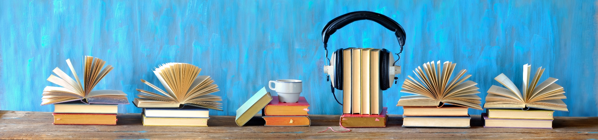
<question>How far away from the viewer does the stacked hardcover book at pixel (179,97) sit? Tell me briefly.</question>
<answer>Close to 4.1 feet.</answer>
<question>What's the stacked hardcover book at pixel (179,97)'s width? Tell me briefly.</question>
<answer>About 0.7 feet across.</answer>
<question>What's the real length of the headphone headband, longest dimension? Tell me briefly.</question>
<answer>Roughly 0.6 feet at its longest.</answer>
